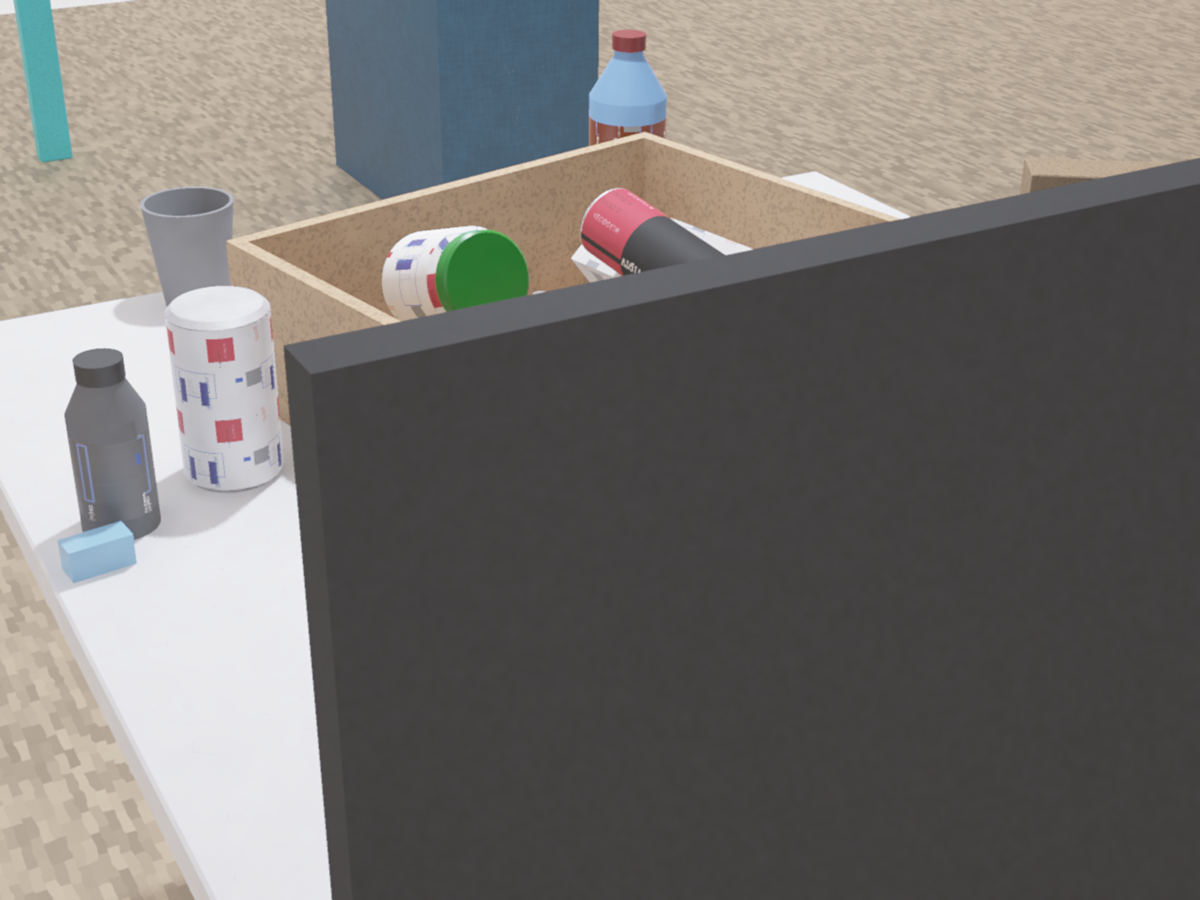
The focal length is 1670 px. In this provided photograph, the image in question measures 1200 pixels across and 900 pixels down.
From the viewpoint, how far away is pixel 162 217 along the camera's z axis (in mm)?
1303

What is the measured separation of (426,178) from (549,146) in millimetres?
260

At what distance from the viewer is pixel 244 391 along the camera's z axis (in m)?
1.06

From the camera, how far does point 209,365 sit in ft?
3.44

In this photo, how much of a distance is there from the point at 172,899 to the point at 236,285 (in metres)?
0.82

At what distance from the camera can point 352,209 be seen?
1.23 meters

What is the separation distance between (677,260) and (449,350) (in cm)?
71.5

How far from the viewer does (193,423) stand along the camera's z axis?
42.16 inches

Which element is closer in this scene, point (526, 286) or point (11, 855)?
point (526, 286)

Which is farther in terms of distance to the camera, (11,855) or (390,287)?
(11,855)

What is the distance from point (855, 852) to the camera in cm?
61.3

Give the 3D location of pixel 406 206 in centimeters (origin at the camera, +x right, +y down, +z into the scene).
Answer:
(-14.5, -18.3, 125.0)

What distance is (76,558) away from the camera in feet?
3.25

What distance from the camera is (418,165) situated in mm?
3418

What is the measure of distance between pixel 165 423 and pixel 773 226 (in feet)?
1.60

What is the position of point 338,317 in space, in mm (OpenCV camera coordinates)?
(-170, -86, 1082)

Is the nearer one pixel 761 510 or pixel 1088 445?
pixel 761 510
